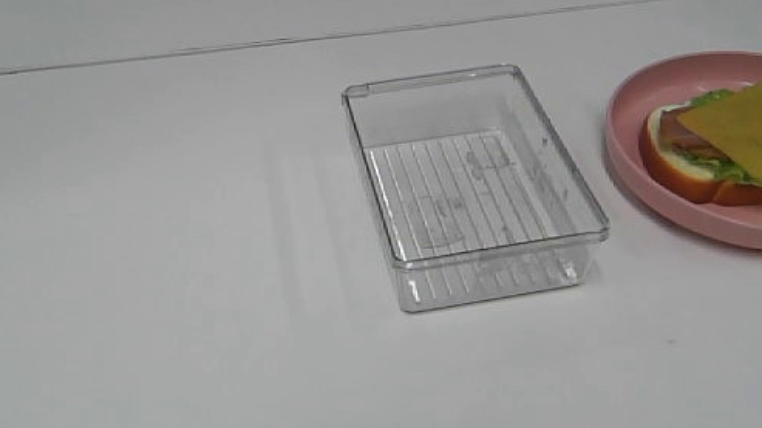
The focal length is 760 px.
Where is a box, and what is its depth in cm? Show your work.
Location: (486, 209)
Edges: (373, 207), (571, 159)
Span in the image = sqrt((571 - 373)^2 + (207 - 159)^2) = 204 px
Real span: about 13.4 cm
Distance = focal length * real span / span in the image = 760 * 13.4 / 204 = 49.9 cm
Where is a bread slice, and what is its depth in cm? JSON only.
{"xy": [691, 181], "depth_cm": 52.2}
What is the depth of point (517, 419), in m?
0.423
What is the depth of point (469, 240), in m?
0.519
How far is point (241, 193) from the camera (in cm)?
55.3
